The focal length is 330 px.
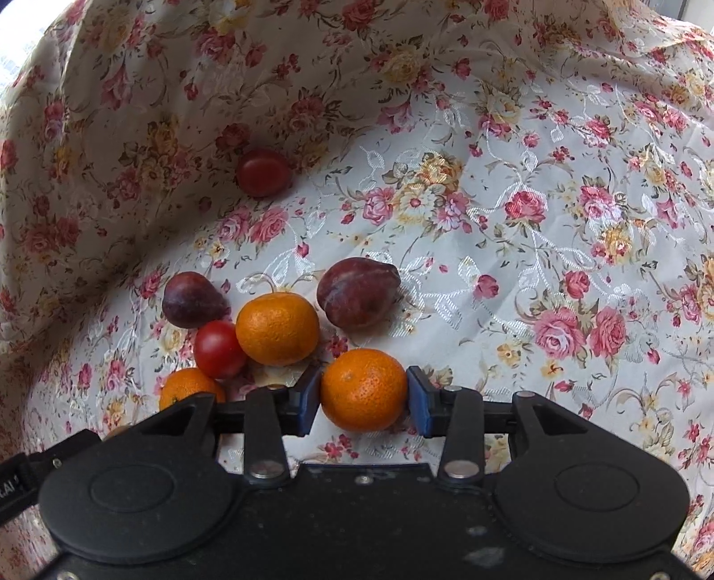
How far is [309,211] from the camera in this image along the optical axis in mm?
212

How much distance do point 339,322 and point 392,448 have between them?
0.071 metres

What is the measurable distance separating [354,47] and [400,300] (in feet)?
0.551

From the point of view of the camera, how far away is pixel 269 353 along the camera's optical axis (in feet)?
0.516

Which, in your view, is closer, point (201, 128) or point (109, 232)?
point (201, 128)

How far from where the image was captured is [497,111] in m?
0.211

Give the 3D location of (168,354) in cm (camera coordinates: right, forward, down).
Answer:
(-13.9, 20.2, 4.4)

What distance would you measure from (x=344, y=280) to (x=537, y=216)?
0.124 metres

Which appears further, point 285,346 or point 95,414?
point 95,414

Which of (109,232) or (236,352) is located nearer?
(236,352)

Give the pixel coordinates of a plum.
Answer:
(357,292)

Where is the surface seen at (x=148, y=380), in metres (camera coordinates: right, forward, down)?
(-0.159, 0.198, 0.064)

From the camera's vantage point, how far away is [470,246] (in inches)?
7.10

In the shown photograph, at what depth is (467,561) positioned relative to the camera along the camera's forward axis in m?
0.035

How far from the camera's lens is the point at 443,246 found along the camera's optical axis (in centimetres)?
18.3

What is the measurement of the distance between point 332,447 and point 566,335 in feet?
0.461

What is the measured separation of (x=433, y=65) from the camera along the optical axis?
0.195 metres

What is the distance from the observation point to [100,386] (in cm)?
20.6
